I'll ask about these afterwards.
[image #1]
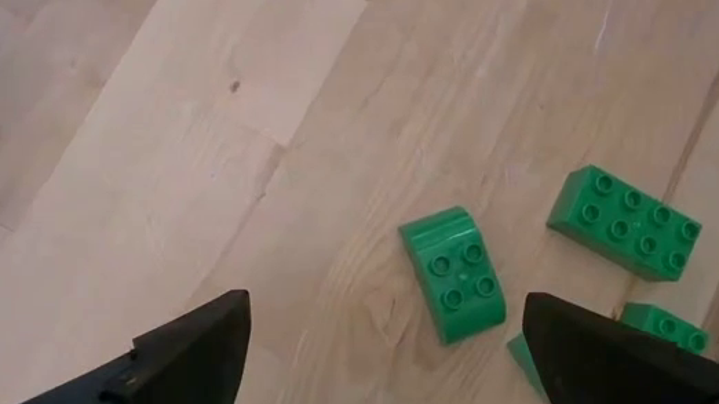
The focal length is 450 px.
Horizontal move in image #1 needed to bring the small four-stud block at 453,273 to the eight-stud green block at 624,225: right.
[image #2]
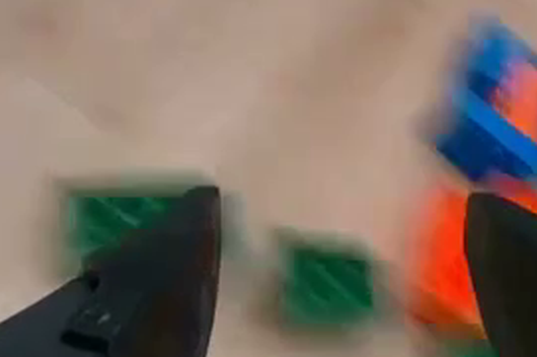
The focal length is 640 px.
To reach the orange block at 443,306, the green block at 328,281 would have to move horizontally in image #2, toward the right.
